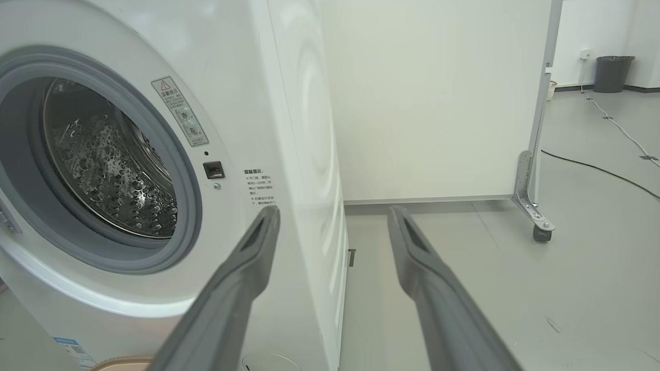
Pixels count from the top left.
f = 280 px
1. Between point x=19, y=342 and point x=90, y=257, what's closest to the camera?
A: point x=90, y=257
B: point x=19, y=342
A
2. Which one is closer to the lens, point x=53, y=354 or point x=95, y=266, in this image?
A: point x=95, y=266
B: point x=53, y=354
A
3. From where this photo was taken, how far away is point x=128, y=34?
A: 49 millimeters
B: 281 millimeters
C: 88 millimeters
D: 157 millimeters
B
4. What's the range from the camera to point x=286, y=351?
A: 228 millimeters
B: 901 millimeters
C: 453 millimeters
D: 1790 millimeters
C
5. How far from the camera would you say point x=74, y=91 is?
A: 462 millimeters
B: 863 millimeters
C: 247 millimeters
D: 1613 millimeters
A
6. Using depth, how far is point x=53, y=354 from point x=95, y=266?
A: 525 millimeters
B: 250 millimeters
A
